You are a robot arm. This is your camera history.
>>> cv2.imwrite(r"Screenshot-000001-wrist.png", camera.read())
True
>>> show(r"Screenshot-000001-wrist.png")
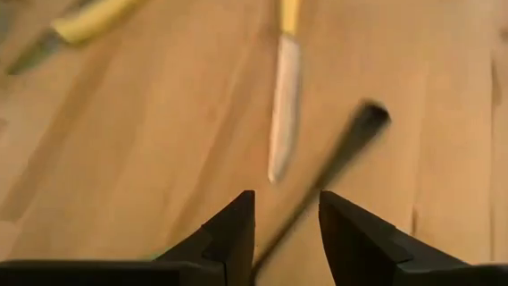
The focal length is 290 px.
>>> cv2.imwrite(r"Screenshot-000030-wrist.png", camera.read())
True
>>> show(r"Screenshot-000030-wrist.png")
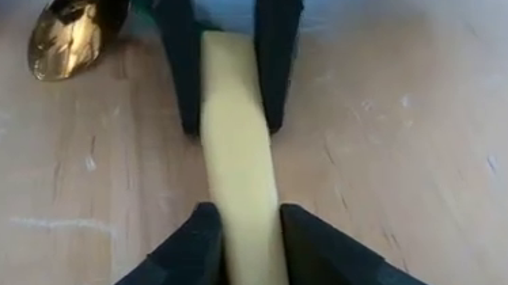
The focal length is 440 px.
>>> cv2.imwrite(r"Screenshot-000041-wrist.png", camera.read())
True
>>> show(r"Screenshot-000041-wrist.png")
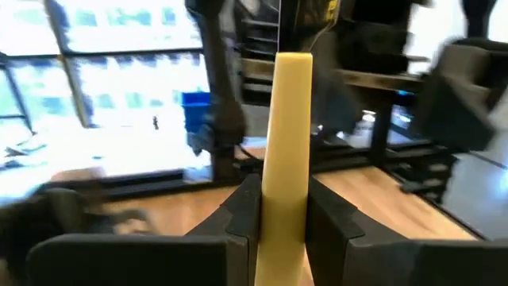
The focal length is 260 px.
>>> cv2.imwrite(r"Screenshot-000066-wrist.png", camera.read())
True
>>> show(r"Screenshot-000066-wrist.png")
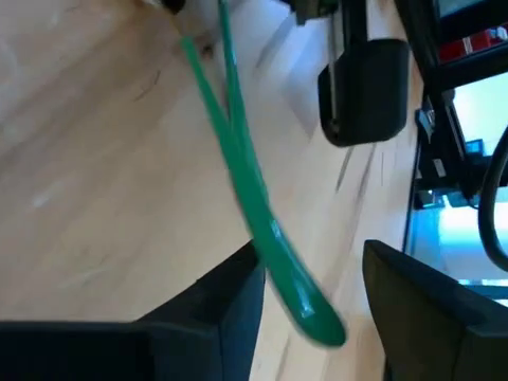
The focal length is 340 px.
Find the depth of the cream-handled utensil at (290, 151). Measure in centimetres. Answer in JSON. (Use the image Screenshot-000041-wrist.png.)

{"answer_cm": 9}

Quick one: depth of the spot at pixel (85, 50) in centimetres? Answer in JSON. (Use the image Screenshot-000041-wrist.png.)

{"answer_cm": 260}

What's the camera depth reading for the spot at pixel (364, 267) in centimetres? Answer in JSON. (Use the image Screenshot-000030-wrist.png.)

{"answer_cm": 7}

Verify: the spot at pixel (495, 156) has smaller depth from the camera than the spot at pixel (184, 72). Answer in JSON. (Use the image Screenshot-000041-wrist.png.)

{"answer": true}

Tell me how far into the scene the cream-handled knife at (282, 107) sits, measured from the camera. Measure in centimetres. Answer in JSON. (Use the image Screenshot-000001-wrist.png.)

{"answer_cm": 21}

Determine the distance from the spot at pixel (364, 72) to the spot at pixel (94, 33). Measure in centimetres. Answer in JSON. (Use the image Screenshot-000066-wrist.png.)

{"answer_cm": 10}

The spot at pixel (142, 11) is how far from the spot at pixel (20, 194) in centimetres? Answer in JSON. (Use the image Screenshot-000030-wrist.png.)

{"answer_cm": 8}

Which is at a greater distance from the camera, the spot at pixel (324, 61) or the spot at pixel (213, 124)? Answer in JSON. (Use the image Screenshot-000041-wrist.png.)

{"answer": "spot at pixel (213, 124)"}

